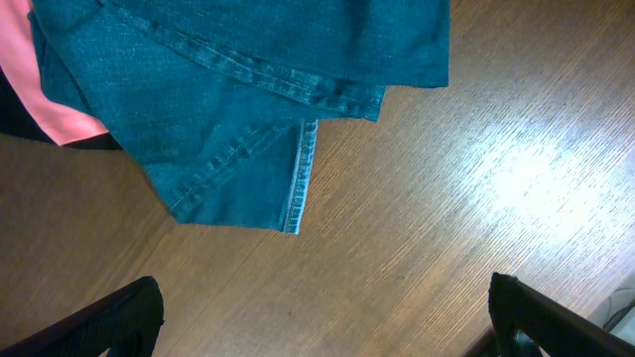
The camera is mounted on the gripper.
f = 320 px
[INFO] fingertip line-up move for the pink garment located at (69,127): 7 inches to the left; 0 inches up
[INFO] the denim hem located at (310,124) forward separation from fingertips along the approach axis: 8 inches
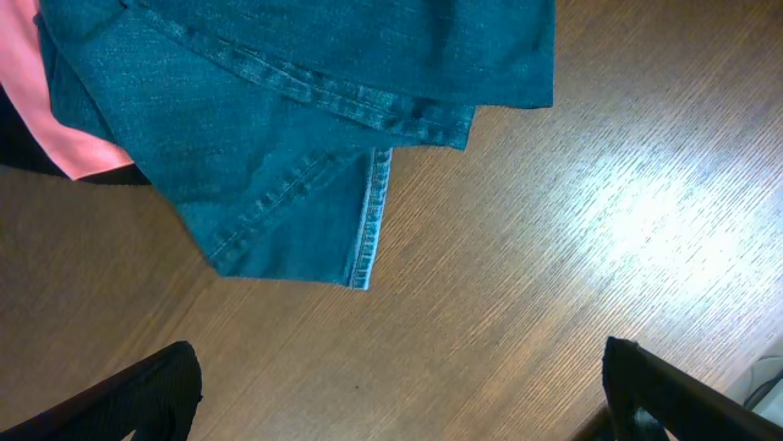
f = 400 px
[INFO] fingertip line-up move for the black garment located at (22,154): 9 inches to the left; 0 inches up
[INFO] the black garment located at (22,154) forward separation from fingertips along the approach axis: 6 inches
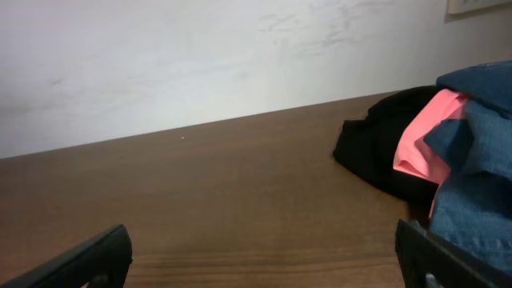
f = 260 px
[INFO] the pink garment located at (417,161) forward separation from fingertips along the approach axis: 7 inches
